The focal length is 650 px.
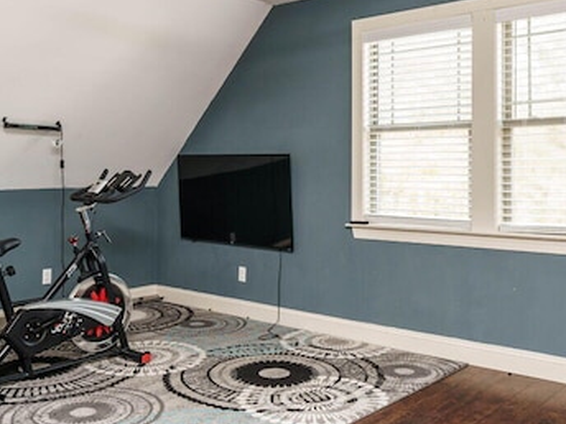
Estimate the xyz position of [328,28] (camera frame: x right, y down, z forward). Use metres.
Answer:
(0.34, -1.37, 4.76)

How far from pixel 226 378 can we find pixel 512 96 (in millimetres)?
2402

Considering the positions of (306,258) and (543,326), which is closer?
(543,326)

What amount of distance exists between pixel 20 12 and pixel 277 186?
7.26 ft

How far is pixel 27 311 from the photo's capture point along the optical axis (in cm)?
370

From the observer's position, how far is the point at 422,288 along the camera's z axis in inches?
172

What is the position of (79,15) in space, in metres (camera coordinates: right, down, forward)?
(-1.31, -1.27, 4.10)

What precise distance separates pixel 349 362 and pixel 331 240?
0.99 metres

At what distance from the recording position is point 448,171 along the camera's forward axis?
4.25m

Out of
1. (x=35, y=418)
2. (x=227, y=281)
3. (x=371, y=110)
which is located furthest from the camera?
(x=227, y=281)

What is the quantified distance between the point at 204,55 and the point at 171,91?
0.41 meters

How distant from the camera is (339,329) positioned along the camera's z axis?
4.77 meters

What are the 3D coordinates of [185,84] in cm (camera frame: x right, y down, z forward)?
(-80, -105, 524)

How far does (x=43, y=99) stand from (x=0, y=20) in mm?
838

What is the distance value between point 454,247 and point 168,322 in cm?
230

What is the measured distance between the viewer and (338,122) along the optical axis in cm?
473

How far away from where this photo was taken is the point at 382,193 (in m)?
4.59

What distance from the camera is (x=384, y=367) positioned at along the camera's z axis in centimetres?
405

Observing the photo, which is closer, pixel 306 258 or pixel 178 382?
pixel 178 382

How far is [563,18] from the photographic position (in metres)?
3.70

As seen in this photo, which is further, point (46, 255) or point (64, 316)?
point (46, 255)

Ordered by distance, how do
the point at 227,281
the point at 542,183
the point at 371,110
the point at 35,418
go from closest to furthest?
the point at 35,418, the point at 542,183, the point at 371,110, the point at 227,281

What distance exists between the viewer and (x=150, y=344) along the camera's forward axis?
4.52 meters
